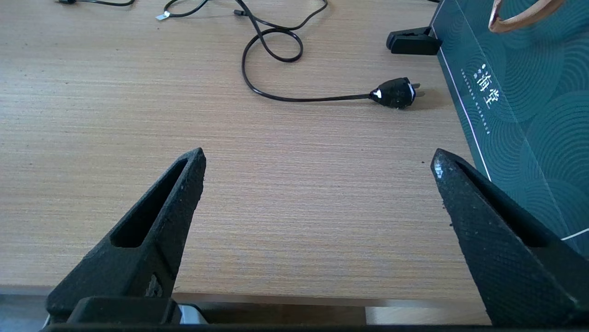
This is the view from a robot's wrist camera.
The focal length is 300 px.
Input: What's the depth of the spot at (36, 207) in this frame?
Output: about 0.270 meters
Input: Depth reading at the spot at (343, 60)?
Output: about 0.393 meters
Input: The spot at (55, 160) — depth?
Output: about 0.295 meters
Input: I wonder if the spot at (573, 23) is further away from the camera than the spot at (111, 209). (yes/no)
Output: no
